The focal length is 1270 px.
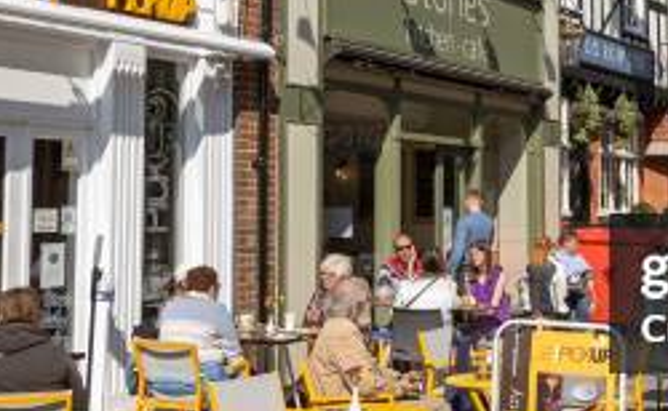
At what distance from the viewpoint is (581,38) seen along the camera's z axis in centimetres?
1889

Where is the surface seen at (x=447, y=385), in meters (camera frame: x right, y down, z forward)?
(0.72, 1.13, 8.02)

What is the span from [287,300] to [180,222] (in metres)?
1.41

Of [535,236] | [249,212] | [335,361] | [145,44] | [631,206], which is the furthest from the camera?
[631,206]

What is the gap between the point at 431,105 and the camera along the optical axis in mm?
14480

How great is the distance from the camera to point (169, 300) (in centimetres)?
914

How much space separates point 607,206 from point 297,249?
1140 centimetres

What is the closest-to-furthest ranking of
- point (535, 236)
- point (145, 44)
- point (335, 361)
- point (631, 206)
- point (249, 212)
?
1. point (335, 361)
2. point (145, 44)
3. point (249, 212)
4. point (535, 236)
5. point (631, 206)

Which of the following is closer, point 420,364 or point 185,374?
point 185,374

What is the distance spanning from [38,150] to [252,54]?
185 cm

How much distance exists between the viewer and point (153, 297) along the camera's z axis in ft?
34.3

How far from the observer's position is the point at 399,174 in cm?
1389

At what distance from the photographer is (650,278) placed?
10.9 m

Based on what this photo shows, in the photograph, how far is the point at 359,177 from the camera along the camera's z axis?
1328cm

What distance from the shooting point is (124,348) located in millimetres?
9898

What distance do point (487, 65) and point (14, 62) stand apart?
748 centimetres

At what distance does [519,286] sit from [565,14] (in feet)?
17.6

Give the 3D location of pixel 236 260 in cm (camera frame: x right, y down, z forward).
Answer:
(-83, 47, 1113)

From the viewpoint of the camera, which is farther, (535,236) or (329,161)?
(535,236)

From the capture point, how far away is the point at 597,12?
21.2m

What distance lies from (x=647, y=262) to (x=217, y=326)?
167 inches

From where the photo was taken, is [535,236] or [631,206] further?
[631,206]

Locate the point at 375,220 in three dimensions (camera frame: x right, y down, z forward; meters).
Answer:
(0.45, 0.15, 13.51)
